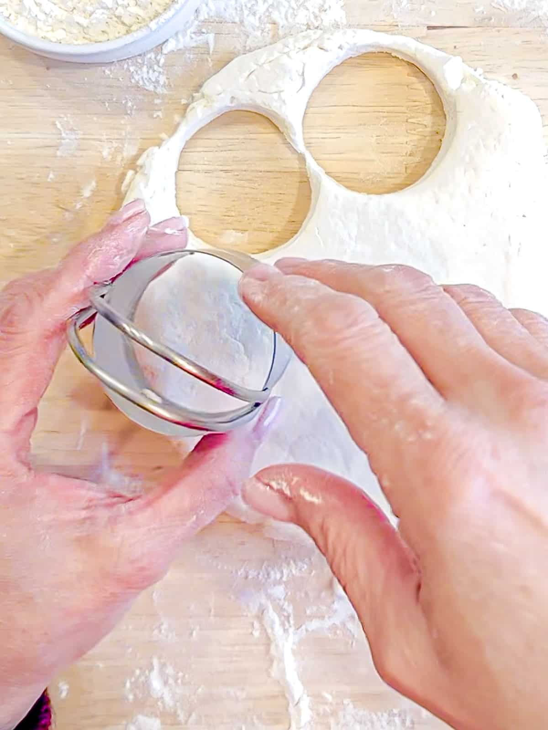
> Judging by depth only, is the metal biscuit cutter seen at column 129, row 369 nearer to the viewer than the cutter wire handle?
no
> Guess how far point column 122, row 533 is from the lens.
around 37.9 cm
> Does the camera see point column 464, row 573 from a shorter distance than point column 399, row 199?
yes
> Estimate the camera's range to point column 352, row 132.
around 47.8 cm
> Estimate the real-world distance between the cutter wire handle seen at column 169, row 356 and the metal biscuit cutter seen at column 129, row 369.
around 8.5 cm
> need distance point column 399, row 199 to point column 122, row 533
around 18.4 cm
